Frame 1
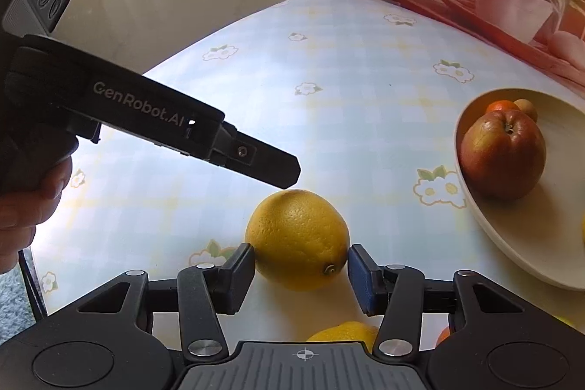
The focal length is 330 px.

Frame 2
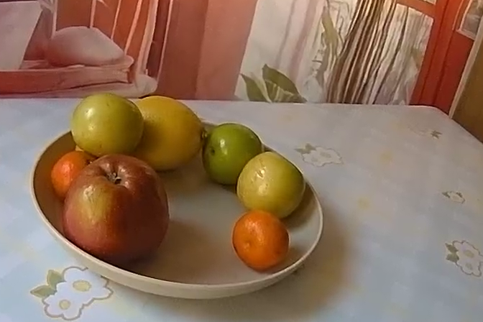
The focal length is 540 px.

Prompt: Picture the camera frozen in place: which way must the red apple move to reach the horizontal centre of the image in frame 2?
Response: Right.

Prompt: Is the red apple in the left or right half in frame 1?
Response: Right.

